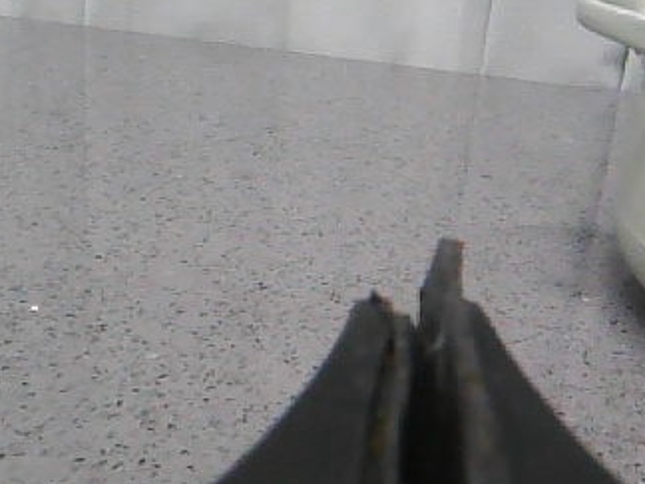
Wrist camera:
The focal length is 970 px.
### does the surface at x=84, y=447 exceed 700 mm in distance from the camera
no

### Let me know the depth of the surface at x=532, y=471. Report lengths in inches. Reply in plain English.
Seen from the camera, the surface at x=532, y=471 lies at a depth of 3.1 in.

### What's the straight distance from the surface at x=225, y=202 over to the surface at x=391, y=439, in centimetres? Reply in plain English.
The real-world distance between the surface at x=225, y=202 and the surface at x=391, y=439 is approximately 37.5 cm.

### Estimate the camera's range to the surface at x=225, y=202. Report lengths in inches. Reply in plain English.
Looking through the camera, the surface at x=225, y=202 is about 18.4 in away.

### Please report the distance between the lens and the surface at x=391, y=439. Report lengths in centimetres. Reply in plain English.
The camera sees the surface at x=391, y=439 at a depth of 9.8 cm.

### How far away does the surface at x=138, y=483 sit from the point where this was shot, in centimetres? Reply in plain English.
Along the camera's viewing axis, the surface at x=138, y=483 is 27.4 cm out.

